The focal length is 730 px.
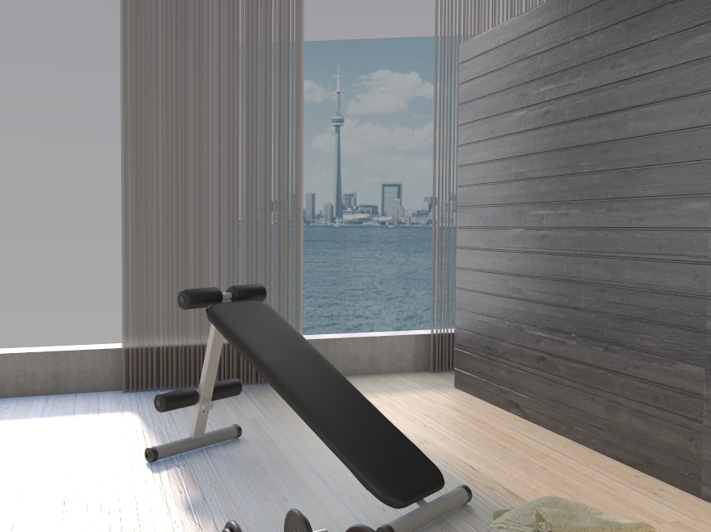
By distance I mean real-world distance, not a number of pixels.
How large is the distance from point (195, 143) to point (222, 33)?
2.28 feet

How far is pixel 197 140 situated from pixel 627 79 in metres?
2.51

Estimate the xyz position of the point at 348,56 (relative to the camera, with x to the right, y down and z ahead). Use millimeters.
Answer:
(-345, -9816, 33919)

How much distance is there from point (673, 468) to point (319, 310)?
105 feet

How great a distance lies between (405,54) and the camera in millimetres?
33457

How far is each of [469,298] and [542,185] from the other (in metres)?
0.98

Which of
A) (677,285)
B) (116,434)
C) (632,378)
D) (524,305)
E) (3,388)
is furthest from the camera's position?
(3,388)

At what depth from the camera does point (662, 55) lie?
9.42 ft

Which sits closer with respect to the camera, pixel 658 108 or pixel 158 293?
pixel 658 108

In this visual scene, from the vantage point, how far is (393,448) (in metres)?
2.62

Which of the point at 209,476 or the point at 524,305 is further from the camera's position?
the point at 524,305

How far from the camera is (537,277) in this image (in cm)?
371

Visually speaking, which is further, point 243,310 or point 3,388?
point 3,388

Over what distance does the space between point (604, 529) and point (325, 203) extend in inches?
1292

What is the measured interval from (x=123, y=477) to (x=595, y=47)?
2738mm

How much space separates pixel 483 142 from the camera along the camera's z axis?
4203mm

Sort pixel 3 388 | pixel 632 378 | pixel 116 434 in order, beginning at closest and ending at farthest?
pixel 632 378 < pixel 116 434 < pixel 3 388

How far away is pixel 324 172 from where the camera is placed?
34.4 meters

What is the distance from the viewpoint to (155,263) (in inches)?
172

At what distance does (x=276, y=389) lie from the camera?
267 centimetres

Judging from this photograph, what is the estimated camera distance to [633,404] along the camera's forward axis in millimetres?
3053

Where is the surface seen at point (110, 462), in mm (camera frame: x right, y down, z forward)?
(-1039, 834, 3090)

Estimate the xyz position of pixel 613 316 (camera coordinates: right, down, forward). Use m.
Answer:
(1.13, 0.22, 3.17)
